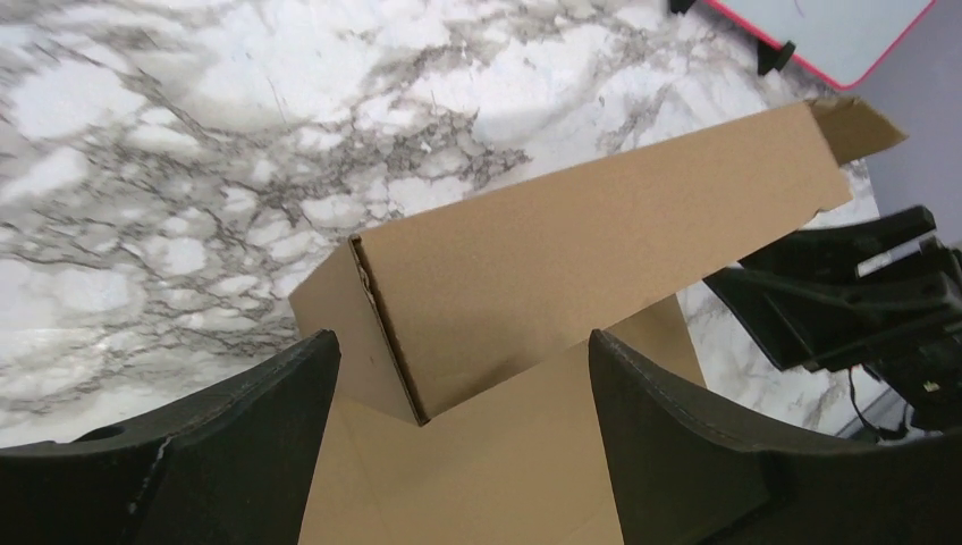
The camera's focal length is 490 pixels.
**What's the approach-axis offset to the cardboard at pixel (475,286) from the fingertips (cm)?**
1.8 cm

